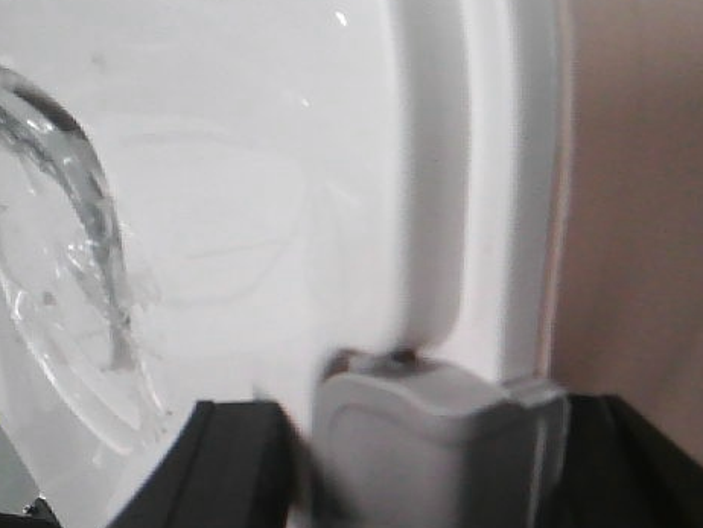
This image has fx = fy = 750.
Tell me the distance from the viewpoint to the bin at pixel (658, 134). (Unit: centimeters) Leave out the unit. Answer: 9.5
quick check: pixel (408, 519) or pixel (206, 273) closer to cam? Answer: pixel (408, 519)
Of the two, pixel (690, 320) and pixel (583, 487), which one is farther back? Answer: pixel (690, 320)
What's the range from the camera to pixel (337, 300), in centimeters? Leave out the unit. Answer: 10.2
Out of pixel (677, 73) and pixel (96, 344), which one is the farther away? Answer: pixel (96, 344)
Distance between pixel (408, 519) and the bin at pixel (658, 134) please
(Unit: centimeters) Leave out the unit. Answer: 5.8
